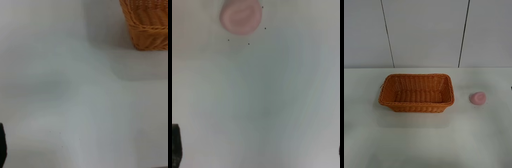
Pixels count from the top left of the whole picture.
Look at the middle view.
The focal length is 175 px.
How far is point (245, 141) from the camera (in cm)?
34.1
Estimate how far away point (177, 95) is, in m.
0.357
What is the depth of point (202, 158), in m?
0.339
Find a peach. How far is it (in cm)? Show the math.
Pixel: (241, 16)
Opposite edges: (219, 17), (261, 17)
Size in the image = 261 - 219 = 42 px
Physical size ≈ 9.0 cm
Distance = focal length · physical size / size in the image = 175 · 9.0 / 42 = 37.5 cm
